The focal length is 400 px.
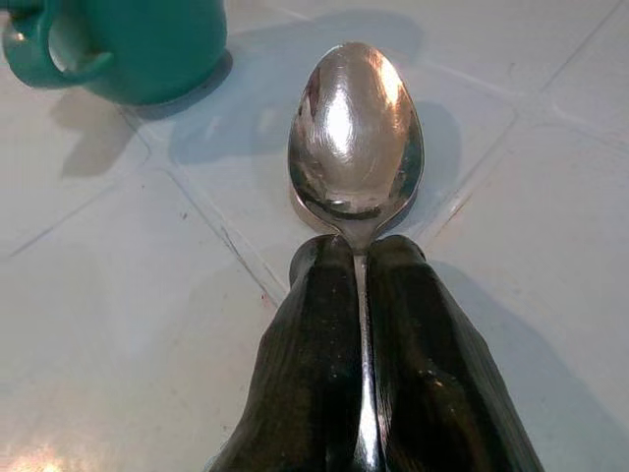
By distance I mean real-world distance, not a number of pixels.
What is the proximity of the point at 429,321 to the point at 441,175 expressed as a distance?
0.065 meters

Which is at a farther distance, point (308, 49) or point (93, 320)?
point (308, 49)

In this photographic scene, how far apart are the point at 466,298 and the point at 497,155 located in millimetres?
51

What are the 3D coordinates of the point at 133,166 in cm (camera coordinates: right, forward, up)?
(-7.2, 15.7, 2.5)

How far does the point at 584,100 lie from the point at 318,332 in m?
0.131

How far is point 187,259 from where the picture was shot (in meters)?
0.120

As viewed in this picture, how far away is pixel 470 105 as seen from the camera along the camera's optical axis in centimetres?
14.2

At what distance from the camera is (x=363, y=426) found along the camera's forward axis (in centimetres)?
7.2

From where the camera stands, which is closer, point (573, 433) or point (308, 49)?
point (573, 433)

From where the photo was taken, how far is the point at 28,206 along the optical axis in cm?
15.2

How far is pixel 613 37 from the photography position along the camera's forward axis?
0.156 metres

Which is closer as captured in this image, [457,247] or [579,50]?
[457,247]

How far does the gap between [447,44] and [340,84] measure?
0.079 meters

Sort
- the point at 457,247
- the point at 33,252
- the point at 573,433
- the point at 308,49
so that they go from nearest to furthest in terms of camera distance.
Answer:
the point at 573,433
the point at 457,247
the point at 33,252
the point at 308,49

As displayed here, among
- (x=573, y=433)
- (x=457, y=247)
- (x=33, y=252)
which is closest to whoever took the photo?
(x=573, y=433)

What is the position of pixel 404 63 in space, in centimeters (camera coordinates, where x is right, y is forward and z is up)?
(3.7, 16.8, 7.1)

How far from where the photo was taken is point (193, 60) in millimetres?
168

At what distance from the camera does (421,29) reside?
18.5cm

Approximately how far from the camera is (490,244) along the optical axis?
4.23 inches

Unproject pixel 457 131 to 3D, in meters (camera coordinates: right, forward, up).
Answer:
(0.047, 0.133, 0.033)

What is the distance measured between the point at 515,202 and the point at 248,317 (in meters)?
0.081

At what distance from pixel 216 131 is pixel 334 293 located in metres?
0.110

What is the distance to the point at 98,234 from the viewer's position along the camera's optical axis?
13.5cm
